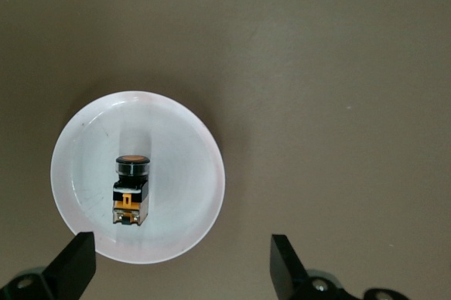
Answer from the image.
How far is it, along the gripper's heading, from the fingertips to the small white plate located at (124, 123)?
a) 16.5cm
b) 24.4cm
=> a) 16.5cm
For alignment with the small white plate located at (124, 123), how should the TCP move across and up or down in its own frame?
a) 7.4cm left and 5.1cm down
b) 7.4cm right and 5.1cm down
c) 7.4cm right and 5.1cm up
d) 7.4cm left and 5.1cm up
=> d) 7.4cm left and 5.1cm up
